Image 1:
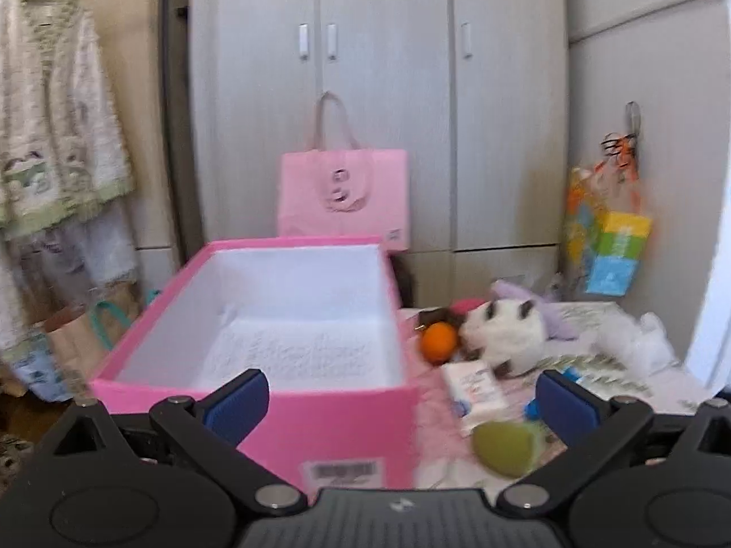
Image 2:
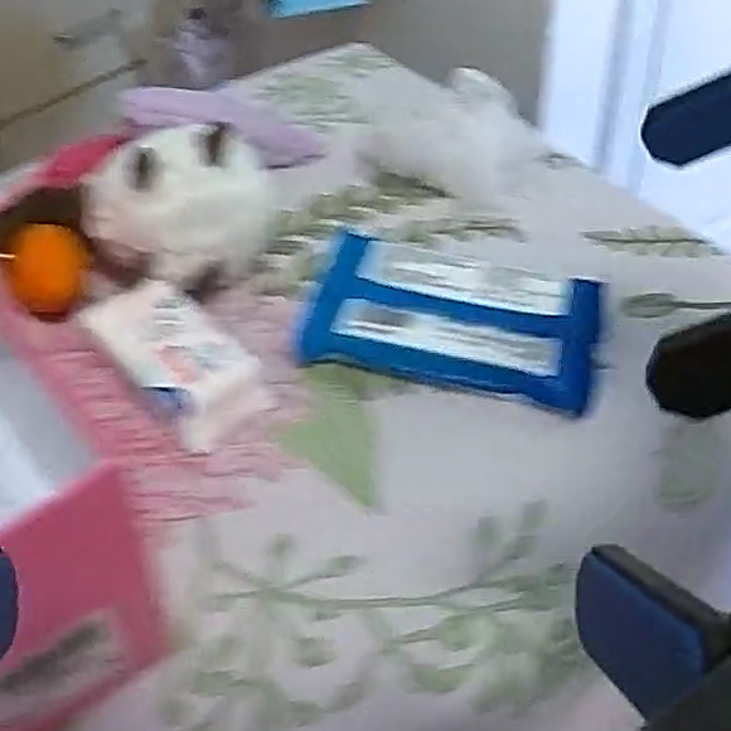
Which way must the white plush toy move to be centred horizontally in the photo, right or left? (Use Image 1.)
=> left
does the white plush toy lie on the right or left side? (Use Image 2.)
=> left
